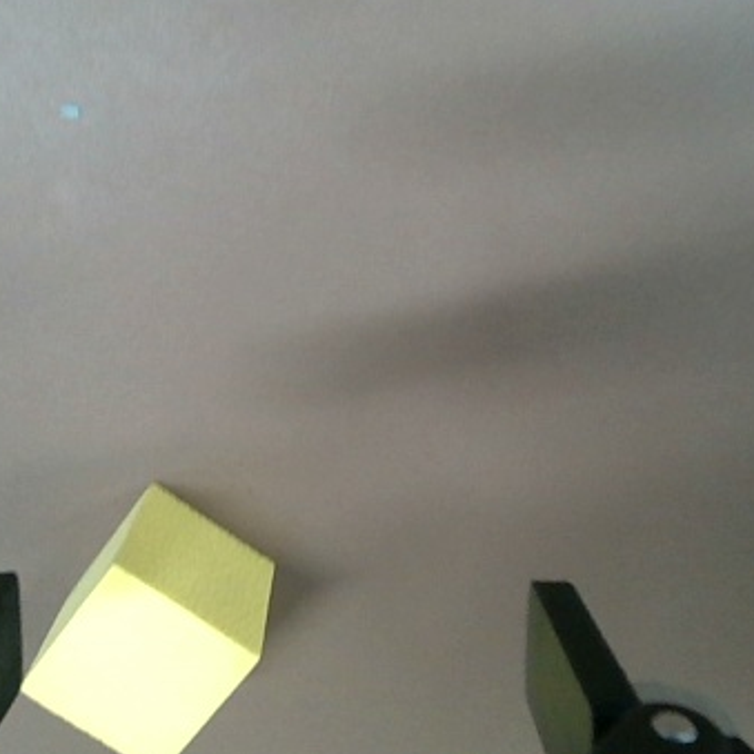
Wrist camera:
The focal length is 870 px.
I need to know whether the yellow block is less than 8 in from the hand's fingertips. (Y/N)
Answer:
Y
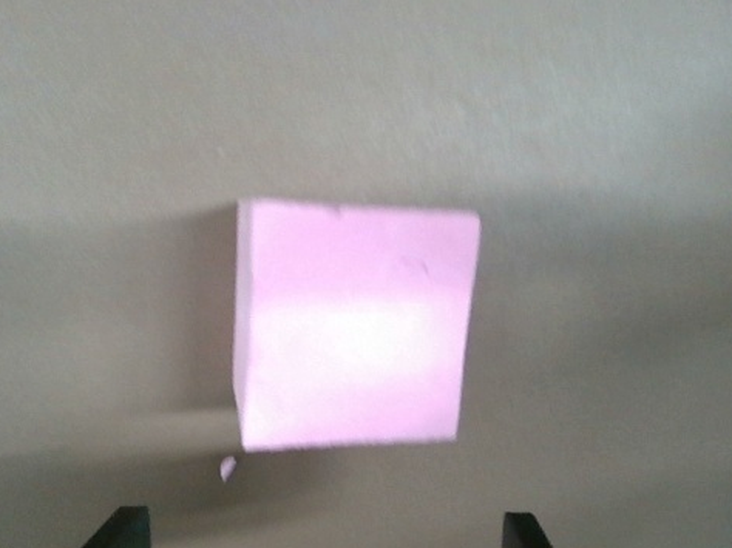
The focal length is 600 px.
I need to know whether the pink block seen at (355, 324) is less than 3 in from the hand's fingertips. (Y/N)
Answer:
Y
